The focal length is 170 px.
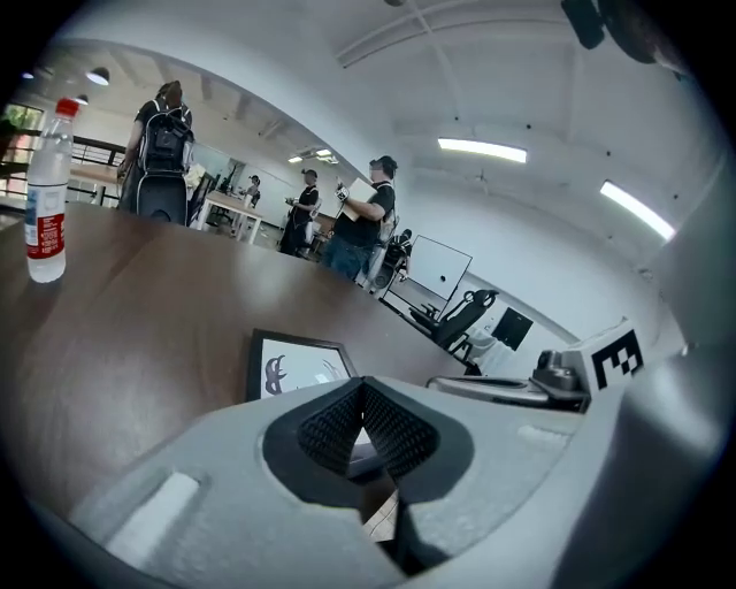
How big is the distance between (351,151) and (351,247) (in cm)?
231.1

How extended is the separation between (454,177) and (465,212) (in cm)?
74.3

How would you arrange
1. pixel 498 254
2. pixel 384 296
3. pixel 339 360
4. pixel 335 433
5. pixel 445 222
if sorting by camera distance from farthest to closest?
pixel 384 296 > pixel 445 222 > pixel 498 254 > pixel 339 360 > pixel 335 433

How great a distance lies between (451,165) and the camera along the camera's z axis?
8.717 ft

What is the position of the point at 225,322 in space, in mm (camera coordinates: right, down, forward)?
(-201, 44, 212)

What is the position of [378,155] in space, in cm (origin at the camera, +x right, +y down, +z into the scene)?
(26.4, -253.8, 273.9)

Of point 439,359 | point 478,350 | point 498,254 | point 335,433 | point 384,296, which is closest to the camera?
point 335,433

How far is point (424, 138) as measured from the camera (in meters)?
2.368

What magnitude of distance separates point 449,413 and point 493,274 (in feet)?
10.702

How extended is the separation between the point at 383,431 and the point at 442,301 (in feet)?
10.324

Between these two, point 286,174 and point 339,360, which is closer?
point 339,360

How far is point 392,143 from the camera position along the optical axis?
2.717m

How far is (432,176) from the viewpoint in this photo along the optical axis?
10.535ft

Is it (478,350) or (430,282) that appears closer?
(478,350)

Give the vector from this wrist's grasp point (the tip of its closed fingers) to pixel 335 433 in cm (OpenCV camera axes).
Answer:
(-2.4, 2.2, -3.3)

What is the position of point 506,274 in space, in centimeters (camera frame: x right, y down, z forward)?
(233.7, -29.5, 239.4)

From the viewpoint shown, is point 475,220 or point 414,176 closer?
point 475,220

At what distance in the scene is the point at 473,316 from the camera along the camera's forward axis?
1118mm

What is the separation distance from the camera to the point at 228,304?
247 mm

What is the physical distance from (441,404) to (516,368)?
136.35 inches

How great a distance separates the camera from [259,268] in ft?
1.450

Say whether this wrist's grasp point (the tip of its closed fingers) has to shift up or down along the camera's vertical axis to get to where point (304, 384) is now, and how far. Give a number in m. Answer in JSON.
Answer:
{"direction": "down", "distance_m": 0.058}

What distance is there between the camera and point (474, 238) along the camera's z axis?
2.735m

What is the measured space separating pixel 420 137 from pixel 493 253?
2.415 m

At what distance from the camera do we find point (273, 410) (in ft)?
0.215

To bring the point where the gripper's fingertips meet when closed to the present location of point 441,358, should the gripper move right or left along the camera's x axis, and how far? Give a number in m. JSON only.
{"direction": "right", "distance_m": 0.231}

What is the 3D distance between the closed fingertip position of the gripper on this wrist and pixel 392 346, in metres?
0.328
